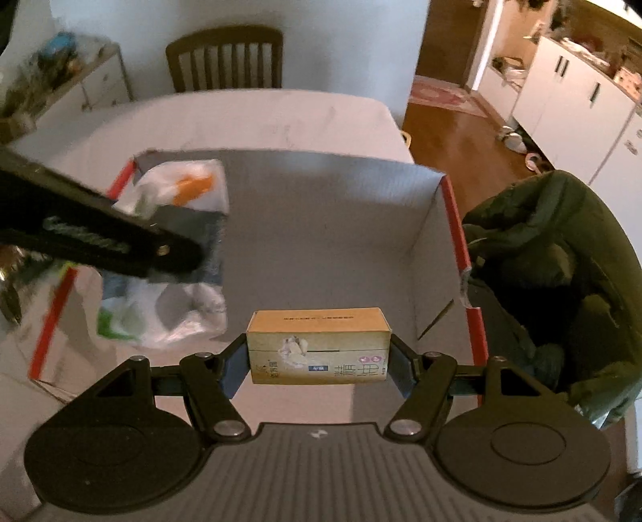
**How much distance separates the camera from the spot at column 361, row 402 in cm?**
26.7

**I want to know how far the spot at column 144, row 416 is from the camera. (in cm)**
5.4

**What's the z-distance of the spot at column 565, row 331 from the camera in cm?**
40.7

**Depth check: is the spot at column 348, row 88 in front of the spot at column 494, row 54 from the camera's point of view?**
Yes.

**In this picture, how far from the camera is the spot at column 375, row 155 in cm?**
46.7

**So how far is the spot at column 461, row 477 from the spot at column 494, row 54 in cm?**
333.0

